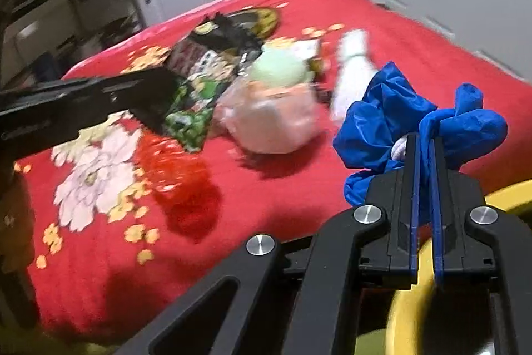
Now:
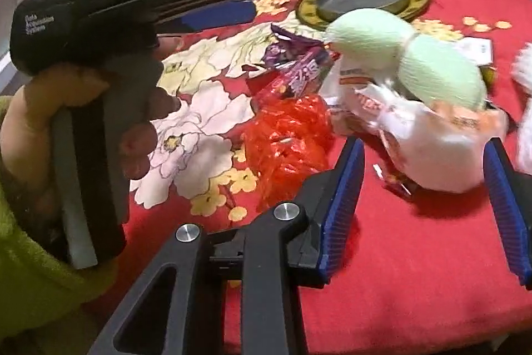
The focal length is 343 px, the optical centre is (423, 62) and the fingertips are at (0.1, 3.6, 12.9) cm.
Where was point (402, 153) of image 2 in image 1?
[237, 132]
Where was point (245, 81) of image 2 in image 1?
[137, 119]
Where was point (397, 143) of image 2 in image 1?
[236, 126]
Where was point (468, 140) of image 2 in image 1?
[276, 106]
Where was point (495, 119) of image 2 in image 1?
[303, 89]
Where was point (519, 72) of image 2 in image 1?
[338, 57]
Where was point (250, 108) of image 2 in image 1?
[144, 136]
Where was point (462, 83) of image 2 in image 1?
[279, 71]
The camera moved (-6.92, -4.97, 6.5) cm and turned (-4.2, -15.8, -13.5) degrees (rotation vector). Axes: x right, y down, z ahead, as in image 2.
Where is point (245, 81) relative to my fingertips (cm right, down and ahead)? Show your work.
Same point in image 1: (137, 119)
Lens distortion: too large to triangulate
Estimated depth ≈ 31.5 cm
Right of the camera ≈ -18.2 cm
Down from the camera ≈ 2.0 cm
Offset = (right, down, depth) - fingertips = (-18.2, 2.0, 31.5) - (0.1, 3.6, 12.9) = (-18.3, -1.6, 18.6) cm
Between the fingers? no
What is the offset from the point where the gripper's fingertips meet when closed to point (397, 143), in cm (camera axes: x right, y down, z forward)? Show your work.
Same point in image 1: (236, 126)
Lens distortion: noticeable, but triangulation still works here
With the camera's turn undone = (236, 126) rotated by (4.2, 15.8, 13.5) degrees = (340, 65)
Disparity in y = 65 - 143 = -78 px
Pixels from centre = 65 - 62 = 3 px
Depth = (focal length · move down - pixels from centre · move ahead) / disparity = (343 · (-4.97) - 3 · 6.5) / (-78) = (-1704.71 - 19.5) / (-78) = -1724.21 / (-78) = 22.1 cm
Right of the camera ≈ -1.7 cm
Down from the camera ≈ 5.4 cm
Offset = (right, down, depth) - fingertips = (-1.7, 5.4, 22.1) - (0.1, 3.6, 12.9) = (-1.8, 1.8, 9.2) cm
Between the fingers? no
